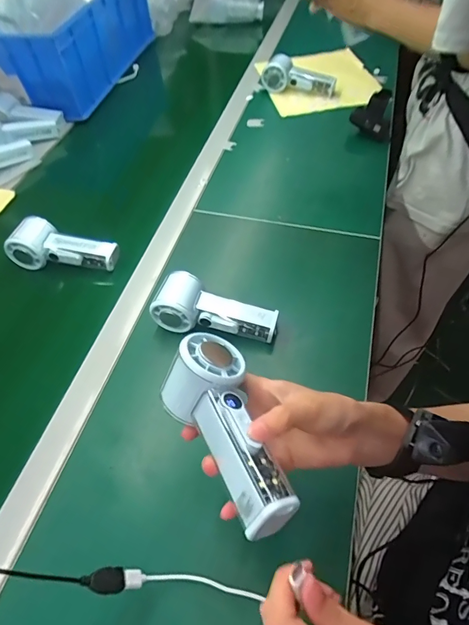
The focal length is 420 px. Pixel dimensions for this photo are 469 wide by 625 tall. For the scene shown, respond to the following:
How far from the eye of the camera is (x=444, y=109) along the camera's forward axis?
594 millimetres

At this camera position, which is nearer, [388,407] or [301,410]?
[301,410]

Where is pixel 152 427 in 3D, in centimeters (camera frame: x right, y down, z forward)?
(-9.2, 12.9, 46.5)

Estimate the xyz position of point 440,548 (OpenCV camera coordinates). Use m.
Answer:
(0.209, 0.240, 0.423)

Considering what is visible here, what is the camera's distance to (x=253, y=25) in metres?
1.329

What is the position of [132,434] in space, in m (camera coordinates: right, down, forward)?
(-0.113, 0.134, 0.458)

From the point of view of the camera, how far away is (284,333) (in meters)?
0.523

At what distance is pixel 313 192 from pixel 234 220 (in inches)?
11.30

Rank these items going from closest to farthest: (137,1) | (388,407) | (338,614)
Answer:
(338,614), (388,407), (137,1)

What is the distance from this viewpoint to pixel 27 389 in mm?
848

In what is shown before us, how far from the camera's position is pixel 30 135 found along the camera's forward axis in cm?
82.8

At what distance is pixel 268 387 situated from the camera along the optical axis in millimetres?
339

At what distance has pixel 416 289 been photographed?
864 millimetres

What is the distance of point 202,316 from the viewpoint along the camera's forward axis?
0.511 meters

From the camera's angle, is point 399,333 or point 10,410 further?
point 399,333

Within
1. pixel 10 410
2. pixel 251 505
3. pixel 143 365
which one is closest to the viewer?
pixel 251 505

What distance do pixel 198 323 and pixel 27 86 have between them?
0.710 meters

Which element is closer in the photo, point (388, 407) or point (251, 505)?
point (251, 505)

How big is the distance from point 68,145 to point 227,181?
448 mm

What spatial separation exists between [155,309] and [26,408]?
51.0cm

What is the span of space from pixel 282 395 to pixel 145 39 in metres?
1.190

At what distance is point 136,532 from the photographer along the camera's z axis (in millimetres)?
430

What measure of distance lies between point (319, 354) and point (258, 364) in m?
0.081
